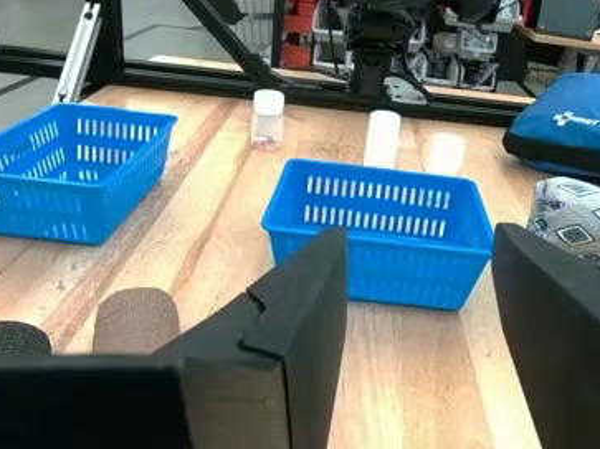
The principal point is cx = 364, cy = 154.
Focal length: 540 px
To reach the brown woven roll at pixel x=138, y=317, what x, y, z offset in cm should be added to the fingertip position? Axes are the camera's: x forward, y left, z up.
17.6, 13.1, -6.8
